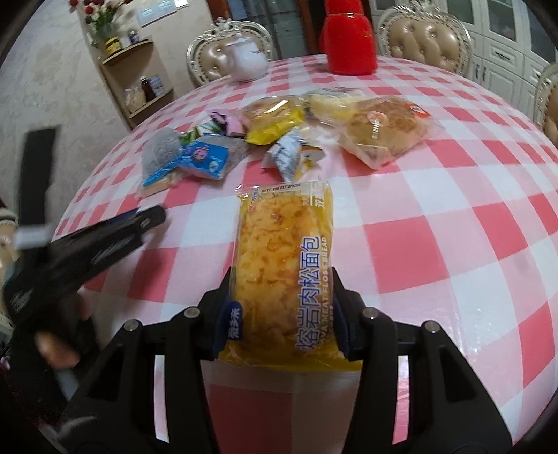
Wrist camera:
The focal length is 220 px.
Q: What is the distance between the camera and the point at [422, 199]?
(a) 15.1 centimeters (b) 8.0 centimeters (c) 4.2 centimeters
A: a
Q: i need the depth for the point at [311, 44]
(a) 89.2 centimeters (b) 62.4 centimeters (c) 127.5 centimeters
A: c
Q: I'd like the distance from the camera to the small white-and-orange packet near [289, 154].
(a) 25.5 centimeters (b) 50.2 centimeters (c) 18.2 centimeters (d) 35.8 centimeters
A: c
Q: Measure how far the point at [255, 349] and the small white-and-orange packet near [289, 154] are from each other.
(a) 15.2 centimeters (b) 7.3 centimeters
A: a
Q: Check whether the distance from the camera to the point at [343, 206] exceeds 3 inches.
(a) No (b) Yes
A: b
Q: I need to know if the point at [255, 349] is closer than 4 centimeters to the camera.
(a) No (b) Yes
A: a
